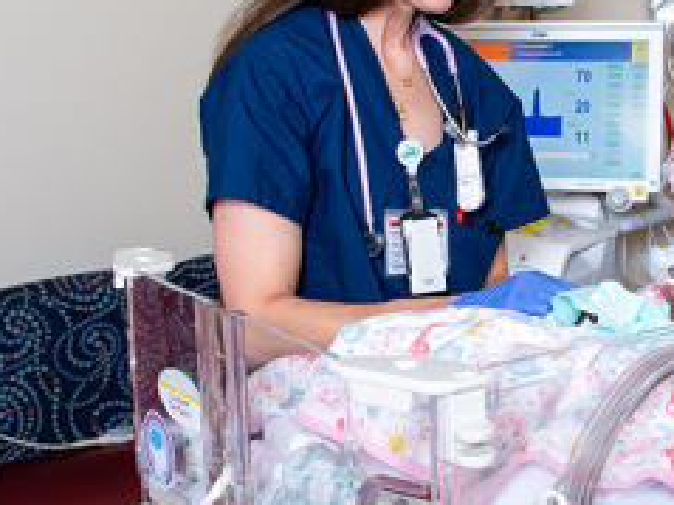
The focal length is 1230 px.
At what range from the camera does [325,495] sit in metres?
0.95

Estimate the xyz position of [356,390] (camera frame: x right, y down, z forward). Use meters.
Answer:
(0.01, 0.10, 0.87)

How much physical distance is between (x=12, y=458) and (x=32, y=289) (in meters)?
0.36

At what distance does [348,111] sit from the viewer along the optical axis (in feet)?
5.08

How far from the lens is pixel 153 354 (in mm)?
1234

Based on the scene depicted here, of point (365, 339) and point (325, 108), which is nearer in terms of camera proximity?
point (365, 339)

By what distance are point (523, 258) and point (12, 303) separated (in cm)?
108

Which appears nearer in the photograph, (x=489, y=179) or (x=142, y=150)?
(x=489, y=179)

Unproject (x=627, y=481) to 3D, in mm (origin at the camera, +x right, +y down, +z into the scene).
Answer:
(223, 176, 928)

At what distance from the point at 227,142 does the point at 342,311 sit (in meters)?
0.26

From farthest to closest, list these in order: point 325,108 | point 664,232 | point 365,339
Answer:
point 664,232
point 325,108
point 365,339

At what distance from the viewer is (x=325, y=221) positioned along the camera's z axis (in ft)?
5.10

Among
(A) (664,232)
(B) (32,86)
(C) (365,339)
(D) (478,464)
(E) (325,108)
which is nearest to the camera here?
(D) (478,464)

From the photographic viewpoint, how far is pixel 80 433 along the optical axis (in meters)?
2.80

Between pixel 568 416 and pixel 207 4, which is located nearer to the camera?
pixel 568 416

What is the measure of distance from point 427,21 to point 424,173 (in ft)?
0.77

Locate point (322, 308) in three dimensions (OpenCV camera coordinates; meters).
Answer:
(-0.01, 0.06, 1.37)

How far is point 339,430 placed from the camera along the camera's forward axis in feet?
3.18

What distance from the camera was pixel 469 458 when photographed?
0.82 metres

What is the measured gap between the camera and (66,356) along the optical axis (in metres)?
2.76

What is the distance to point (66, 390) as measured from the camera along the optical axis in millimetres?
2768

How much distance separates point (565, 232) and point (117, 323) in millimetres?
1005

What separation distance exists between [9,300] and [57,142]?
0.45m
